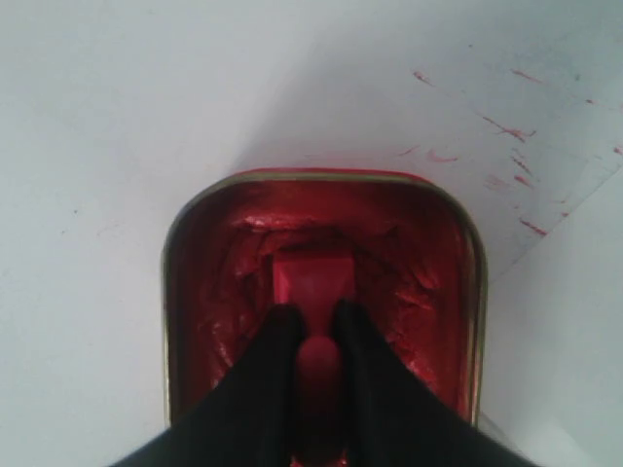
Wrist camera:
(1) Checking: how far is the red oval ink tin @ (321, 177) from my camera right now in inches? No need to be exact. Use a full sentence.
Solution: From the lens, the red oval ink tin @ (321, 177) is about 5 inches away.
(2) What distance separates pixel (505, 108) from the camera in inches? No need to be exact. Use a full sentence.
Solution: From where the picture was taken, pixel (505, 108) is about 5 inches away.
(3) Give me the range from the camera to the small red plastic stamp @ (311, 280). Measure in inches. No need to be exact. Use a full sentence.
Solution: From where the picture was taken, the small red plastic stamp @ (311, 280) is about 4 inches away.
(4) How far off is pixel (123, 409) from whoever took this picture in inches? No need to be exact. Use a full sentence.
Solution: In this image, the depth of pixel (123, 409) is roughly 6 inches.
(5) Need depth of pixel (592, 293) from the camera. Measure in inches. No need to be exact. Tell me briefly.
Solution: Pixel (592, 293) appears at a camera distance of 6 inches.
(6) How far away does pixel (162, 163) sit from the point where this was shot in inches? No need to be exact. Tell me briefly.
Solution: The scene depth at pixel (162, 163) is 6 inches.
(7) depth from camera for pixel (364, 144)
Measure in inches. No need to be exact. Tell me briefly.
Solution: In camera coordinates, pixel (364, 144) has a depth of 6 inches.
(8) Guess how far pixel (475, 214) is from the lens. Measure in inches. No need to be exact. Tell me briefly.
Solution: The scene depth at pixel (475, 214) is 6 inches.
